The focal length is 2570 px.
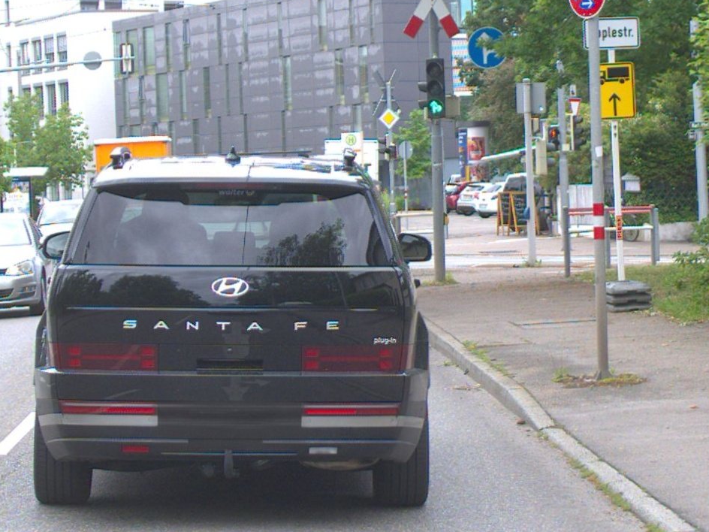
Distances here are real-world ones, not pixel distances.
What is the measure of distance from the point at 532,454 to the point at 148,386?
466 cm

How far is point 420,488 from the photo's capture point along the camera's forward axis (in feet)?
38.1

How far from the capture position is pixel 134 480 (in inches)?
473

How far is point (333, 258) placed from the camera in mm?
11210

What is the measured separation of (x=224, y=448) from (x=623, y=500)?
8.86 feet

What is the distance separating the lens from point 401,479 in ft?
38.0

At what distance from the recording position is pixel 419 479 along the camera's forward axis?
458 inches

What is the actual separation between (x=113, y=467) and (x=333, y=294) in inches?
47.7

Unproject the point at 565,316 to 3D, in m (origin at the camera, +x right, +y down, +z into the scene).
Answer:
(2.22, 0.53, 27.27)

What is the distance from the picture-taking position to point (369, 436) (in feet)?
36.9

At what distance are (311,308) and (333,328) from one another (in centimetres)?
13

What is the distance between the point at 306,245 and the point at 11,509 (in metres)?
2.11

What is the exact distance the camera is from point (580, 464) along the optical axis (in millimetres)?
14698

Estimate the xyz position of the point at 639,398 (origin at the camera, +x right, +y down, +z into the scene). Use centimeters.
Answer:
(193, 89, 1750)

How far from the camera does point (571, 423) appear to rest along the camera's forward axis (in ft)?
54.7

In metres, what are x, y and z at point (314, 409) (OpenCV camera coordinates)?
(-0.17, 0.62, 11.20)

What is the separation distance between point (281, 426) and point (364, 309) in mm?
625

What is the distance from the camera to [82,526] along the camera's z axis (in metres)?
11.9
